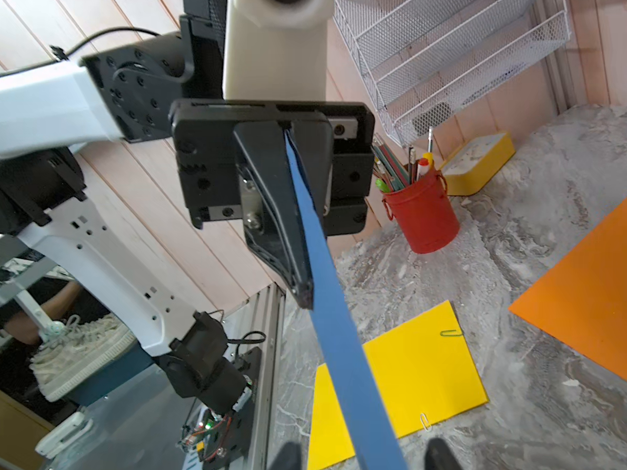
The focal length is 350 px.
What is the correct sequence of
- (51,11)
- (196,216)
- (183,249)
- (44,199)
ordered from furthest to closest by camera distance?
(183,249) → (51,11) → (44,199) → (196,216)

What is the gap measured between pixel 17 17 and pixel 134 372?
66.5 centimetres

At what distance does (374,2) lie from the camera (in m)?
0.602

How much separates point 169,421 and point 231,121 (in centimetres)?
64.4

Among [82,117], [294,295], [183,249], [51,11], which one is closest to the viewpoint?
[294,295]

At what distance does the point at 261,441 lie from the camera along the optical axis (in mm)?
472

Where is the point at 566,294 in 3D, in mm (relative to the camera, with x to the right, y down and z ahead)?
(276, 60, 345)

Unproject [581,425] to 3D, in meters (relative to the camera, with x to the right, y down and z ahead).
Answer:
(0.217, 0.144, 0.248)

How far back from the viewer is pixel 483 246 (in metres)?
0.496

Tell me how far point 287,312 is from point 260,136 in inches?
22.58

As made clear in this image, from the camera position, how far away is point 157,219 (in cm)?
81.0

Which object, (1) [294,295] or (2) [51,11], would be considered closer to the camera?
(1) [294,295]

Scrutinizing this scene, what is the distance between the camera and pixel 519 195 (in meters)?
0.537

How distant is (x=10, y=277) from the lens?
0.893 m

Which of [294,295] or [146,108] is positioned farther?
[146,108]

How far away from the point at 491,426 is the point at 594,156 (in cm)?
43.6

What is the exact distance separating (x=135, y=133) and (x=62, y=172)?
0.187 metres

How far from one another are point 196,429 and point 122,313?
222 mm

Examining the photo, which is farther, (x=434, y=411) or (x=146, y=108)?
(x=434, y=411)

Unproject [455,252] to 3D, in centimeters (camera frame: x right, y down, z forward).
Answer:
(22.2, 2.6, 52.4)

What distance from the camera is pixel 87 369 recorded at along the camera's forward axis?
0.877 metres

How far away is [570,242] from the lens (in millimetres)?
396

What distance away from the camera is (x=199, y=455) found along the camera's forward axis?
0.513m
